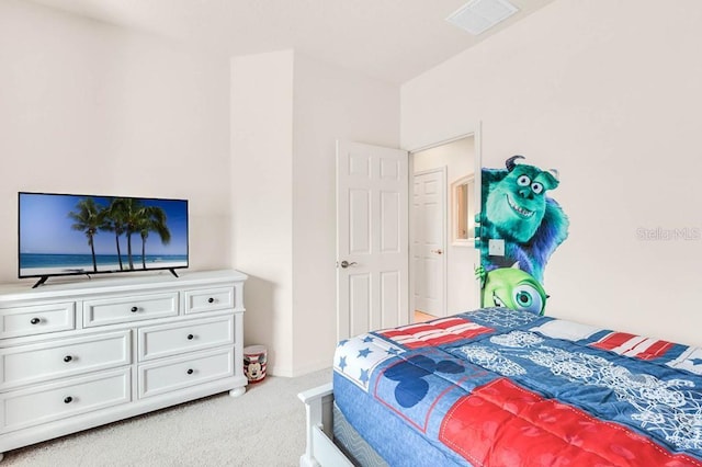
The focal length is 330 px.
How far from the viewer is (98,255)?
2.19 m

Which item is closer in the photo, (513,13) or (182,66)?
(513,13)

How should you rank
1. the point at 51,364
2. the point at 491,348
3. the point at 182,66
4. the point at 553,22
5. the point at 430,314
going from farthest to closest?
the point at 430,314
the point at 182,66
the point at 553,22
the point at 51,364
the point at 491,348

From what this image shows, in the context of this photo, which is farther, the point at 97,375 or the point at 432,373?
the point at 97,375

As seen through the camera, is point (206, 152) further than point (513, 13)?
Yes

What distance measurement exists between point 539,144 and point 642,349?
4.61 feet

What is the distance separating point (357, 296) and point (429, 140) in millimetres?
1630

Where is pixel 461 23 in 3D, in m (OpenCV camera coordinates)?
(0.80, -1.53, 2.38)

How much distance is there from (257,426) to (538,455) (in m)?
1.76

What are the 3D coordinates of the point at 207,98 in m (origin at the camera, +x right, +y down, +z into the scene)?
(-1.23, -1.16, 2.80)

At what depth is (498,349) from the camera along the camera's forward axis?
4.58 ft

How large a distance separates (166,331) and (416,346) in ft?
5.57

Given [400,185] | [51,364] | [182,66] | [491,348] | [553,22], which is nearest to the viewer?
[491,348]

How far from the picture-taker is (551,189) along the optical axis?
2.22 m

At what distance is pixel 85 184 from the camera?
7.71 ft

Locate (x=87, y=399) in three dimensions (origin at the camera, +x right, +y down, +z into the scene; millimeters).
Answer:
(-1560, 983, 1933)

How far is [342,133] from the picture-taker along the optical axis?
3068mm

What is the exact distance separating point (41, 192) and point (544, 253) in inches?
136

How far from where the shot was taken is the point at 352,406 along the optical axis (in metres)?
1.31

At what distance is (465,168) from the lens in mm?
4102

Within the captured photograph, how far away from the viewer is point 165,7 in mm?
2225

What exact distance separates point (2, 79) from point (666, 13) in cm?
395

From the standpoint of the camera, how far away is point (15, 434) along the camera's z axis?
5.79 feet
